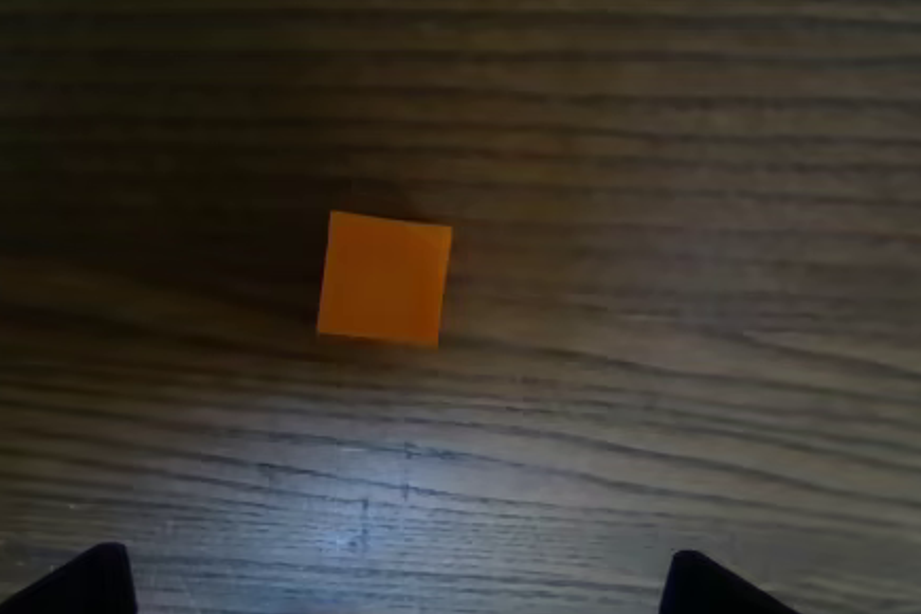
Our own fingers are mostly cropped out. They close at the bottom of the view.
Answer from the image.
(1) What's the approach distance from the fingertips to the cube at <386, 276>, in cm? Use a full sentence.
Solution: The along-axis distance from the fingertips to the cube at <386, 276> works out to 6.7 centimeters.
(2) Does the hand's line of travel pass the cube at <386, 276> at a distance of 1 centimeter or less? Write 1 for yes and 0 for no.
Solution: 0
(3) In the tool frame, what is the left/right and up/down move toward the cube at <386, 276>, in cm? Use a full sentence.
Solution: The alignment correction needed for the cube at <386, 276> in gripper coordinates is 0.5 centimeters left and 2.1 centimeters up.
